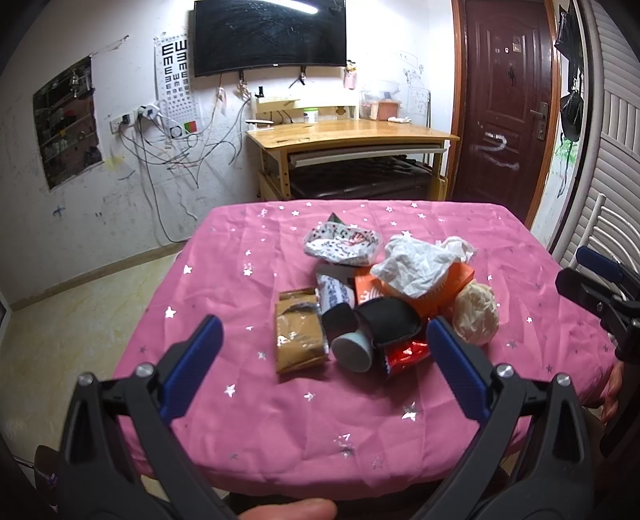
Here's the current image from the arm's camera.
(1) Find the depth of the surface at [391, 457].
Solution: 0.13 m.
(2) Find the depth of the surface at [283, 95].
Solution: 1.46 m.
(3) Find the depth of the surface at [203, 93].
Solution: 1.27 m.
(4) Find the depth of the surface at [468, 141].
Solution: 1.76 m.
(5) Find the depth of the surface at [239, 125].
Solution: 1.49 m.
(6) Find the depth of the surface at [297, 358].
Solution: 0.19 m.
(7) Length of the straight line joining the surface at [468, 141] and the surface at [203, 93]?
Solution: 2.18 m.
